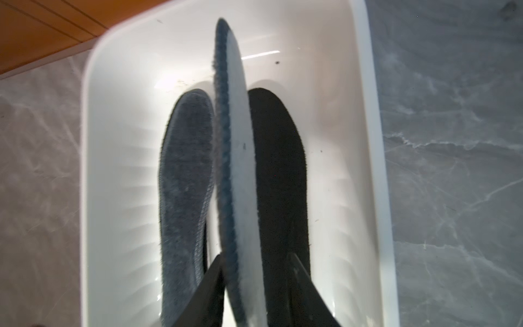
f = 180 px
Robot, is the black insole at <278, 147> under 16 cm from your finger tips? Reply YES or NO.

YES

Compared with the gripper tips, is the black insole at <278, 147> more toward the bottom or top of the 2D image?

top

